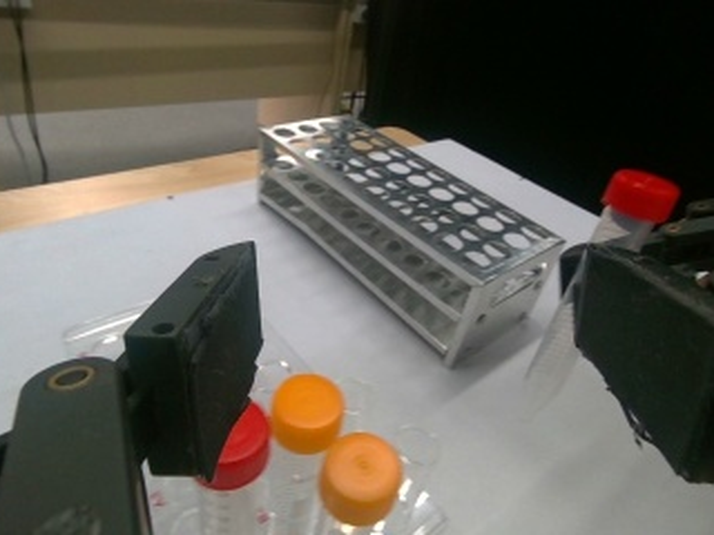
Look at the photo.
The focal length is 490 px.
> Who's closer to the camera, the spot at pixel (x=384, y=319) or the spot at pixel (x=554, y=504)?
the spot at pixel (x=554, y=504)
> If I'm looking through this camera, how far away is the spot at pixel (x=391, y=110)?
1540 mm
> Guess how far the spot at pixel (x=3, y=32) is from the lens.
1212 mm
> I need to know which is nearer the camera, the spot at pixel (x=155, y=451) or the spot at pixel (x=621, y=480).
the spot at pixel (x=155, y=451)
> Is the camera more than 100 mm away from the spot at pixel (x=681, y=293)?
no
> how far between the spot at pixel (x=681, y=293) and the spot at pixel (x=3, y=32)
1578 mm
